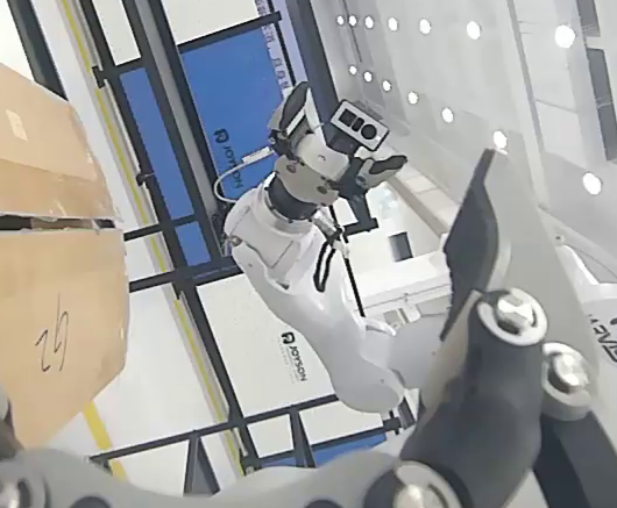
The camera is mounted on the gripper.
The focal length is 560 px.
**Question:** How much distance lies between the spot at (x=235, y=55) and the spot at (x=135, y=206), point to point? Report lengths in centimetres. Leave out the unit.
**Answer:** 113.5

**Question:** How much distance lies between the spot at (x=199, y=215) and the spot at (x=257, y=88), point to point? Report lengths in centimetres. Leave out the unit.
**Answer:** 217.2

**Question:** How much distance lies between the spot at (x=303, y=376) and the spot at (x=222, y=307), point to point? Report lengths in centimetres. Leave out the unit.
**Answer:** 72.4

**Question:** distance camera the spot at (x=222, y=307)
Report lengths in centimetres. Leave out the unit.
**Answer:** 369.2

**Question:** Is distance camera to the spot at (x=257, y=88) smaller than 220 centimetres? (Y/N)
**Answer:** N

